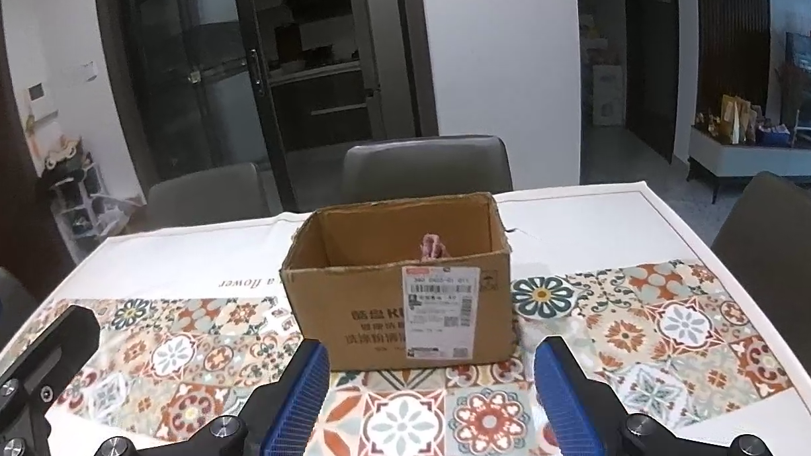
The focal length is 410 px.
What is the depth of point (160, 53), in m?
1.479
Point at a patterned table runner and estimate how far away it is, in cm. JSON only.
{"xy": [657, 331], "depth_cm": 44.5}
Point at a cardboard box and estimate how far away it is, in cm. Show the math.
Position in the image: (345, 278)
Endpoints: (287, 293), (509, 276)
Span in pixels = √((509 − 287)² + (293 − 276)²) = 223 px
True span ≈ 22.3 cm
Depth = focal length × true span / span in pixels = 410 × 22.3 / 223 = 41.0 cm
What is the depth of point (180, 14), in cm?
138.9
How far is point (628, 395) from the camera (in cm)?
37.7
